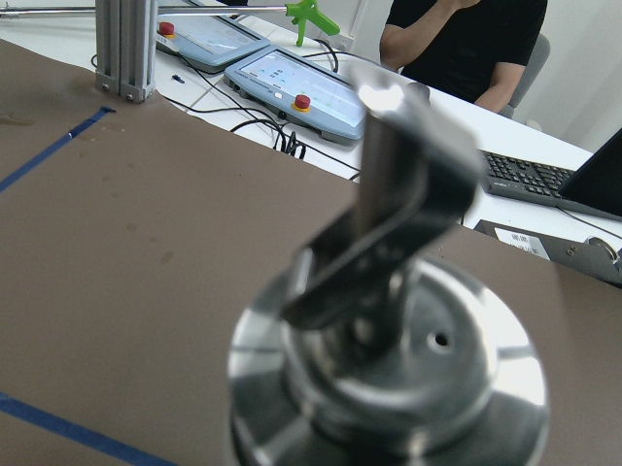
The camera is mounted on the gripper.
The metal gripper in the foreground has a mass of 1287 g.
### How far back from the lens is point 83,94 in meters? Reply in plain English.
I'd estimate 0.561 meters.

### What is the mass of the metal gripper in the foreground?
The metal gripper has a mass of 1287 g.

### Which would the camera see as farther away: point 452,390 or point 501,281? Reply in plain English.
Point 501,281 is farther.

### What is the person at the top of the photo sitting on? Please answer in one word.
Chair.

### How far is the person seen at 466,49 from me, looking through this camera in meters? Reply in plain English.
About 1.398 meters.

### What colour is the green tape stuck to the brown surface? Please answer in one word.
Blue.

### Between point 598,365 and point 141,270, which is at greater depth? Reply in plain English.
Point 598,365, it's more distant.

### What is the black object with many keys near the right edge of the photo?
It is a computer keyboard.

